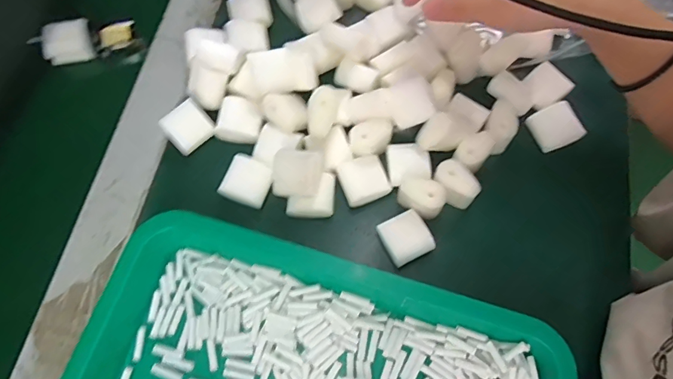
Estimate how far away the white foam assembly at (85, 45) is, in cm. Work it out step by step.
Edges: (27, 43), (136, 30)
True size: about 10.4 cm
Size in the image = sqrt((136 - 27)^2 + (43 - 30)^2) = 110 px
Focal length: about 450 px
Depth = focal length * true size / size in the image = 450 * 10.4 / 110 = 42.5 cm
